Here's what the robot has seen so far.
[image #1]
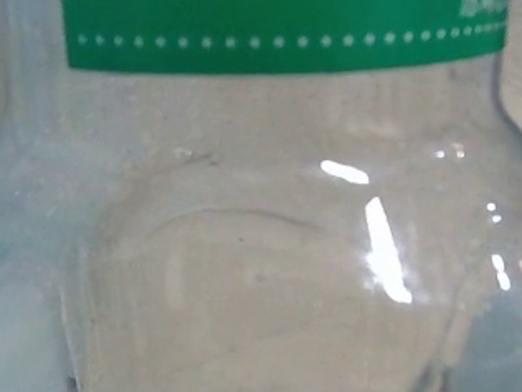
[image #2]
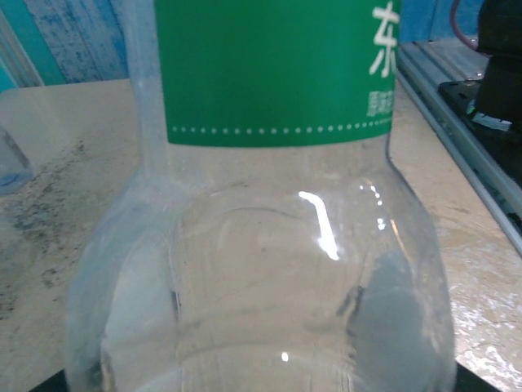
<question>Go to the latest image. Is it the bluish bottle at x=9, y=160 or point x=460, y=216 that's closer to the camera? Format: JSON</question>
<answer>{"result": "point x=460, y=216"}</answer>
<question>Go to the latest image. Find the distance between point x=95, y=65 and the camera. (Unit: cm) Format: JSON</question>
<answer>{"result_cm": 64}</answer>
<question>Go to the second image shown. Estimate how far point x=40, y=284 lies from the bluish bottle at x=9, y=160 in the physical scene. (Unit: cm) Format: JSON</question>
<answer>{"result_cm": 16}</answer>
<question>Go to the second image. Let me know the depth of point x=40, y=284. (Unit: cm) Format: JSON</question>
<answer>{"result_cm": 25}</answer>
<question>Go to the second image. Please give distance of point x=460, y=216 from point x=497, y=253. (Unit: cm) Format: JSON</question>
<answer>{"result_cm": 4}</answer>
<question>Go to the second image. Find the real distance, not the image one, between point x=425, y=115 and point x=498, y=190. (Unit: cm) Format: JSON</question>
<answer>{"result_cm": 14}</answer>
